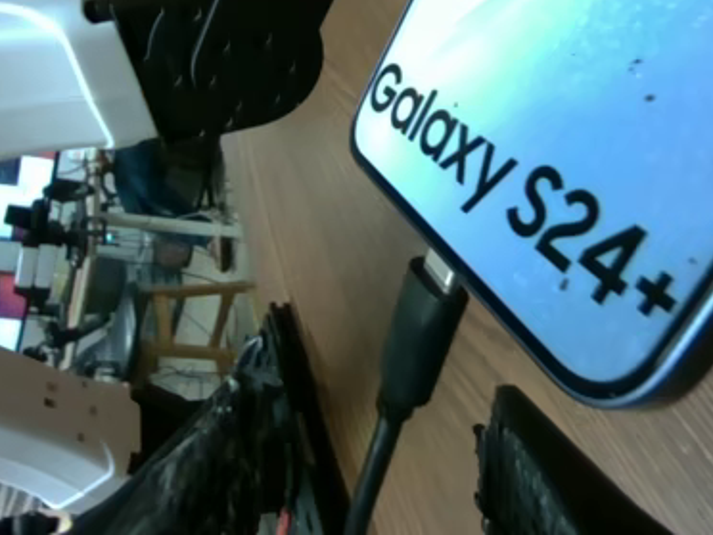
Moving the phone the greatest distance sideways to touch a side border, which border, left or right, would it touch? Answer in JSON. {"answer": "left"}
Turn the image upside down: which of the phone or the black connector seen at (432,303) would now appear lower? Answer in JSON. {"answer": "the phone"}
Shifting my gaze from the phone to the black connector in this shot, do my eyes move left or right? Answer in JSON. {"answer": "left"}
